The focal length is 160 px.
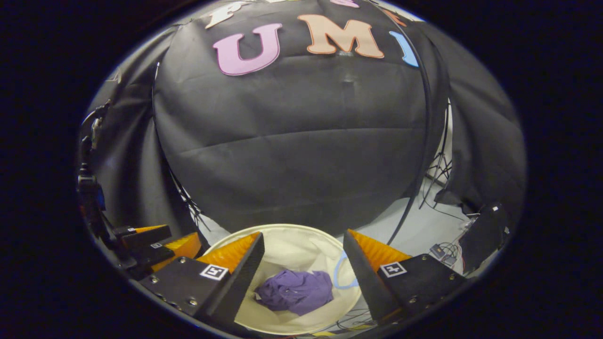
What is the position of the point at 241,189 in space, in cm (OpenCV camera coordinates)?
(-27.9, 8.6, 64.9)

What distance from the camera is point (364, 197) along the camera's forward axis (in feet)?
2.450

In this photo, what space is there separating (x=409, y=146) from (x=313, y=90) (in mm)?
538

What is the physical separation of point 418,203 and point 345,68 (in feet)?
4.417

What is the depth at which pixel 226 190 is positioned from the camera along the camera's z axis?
0.641 metres

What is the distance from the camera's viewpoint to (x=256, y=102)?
0.479 metres

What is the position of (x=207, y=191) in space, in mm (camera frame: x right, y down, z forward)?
(-443, 100, 600)

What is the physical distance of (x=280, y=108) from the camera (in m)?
0.497

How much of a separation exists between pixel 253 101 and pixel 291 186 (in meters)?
0.429

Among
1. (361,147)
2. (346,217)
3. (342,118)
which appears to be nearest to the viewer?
(342,118)

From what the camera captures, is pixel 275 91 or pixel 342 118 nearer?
pixel 275 91

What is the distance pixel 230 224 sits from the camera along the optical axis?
751 millimetres

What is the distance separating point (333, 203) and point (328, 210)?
5.8 cm

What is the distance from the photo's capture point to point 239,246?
0.370 ft

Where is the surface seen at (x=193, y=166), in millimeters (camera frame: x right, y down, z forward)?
(-461, -31, 515)

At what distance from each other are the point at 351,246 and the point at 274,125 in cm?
51.3

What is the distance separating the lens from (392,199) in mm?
813

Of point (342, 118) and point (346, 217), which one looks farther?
point (346, 217)

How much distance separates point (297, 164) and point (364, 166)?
0.304m

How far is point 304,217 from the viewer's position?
2.586 feet

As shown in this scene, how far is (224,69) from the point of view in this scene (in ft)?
1.276

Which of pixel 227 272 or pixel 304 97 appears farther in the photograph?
pixel 304 97

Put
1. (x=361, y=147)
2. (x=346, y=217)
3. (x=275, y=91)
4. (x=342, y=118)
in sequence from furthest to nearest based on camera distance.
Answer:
(x=346, y=217), (x=361, y=147), (x=342, y=118), (x=275, y=91)
